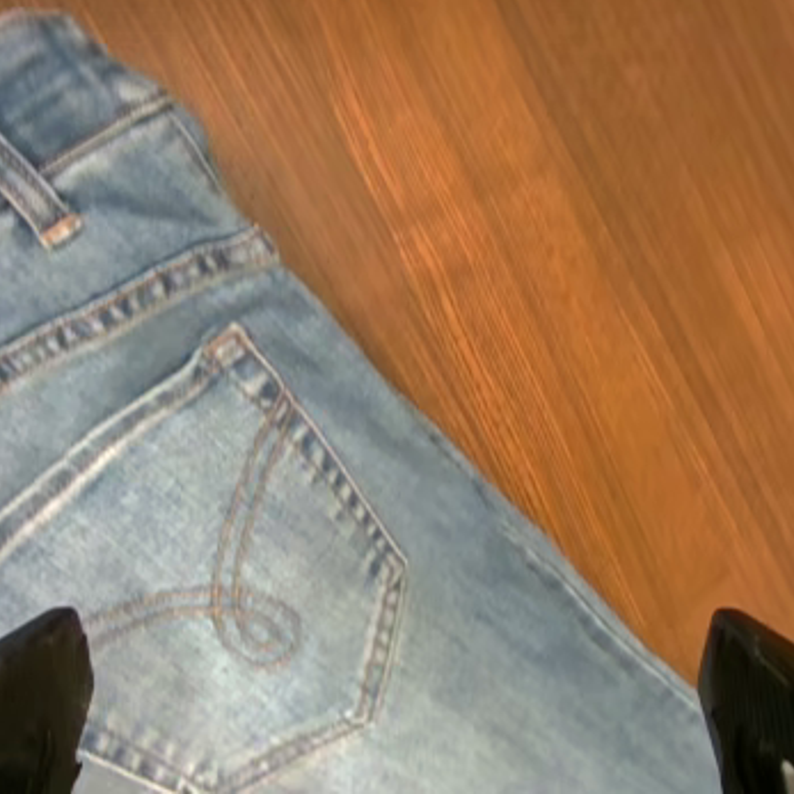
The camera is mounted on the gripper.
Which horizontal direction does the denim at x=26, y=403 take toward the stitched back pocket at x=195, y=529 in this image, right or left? Right.
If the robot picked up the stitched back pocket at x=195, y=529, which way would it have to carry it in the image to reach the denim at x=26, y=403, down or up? Up.
